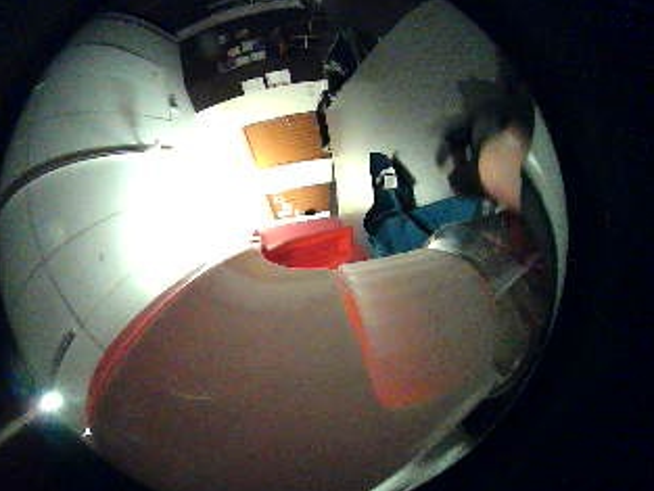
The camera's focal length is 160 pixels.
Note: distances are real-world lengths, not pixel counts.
the spot at pixel (400,170)–the spot at pixel (349,143) distance	12.7in
the spot at pixel (387,126) distance to camera	12.2in
distance from camera to the spot at pixel (400,170)	13.1in
the spot at pixel (372,230) distance from viewpoint	17.9in
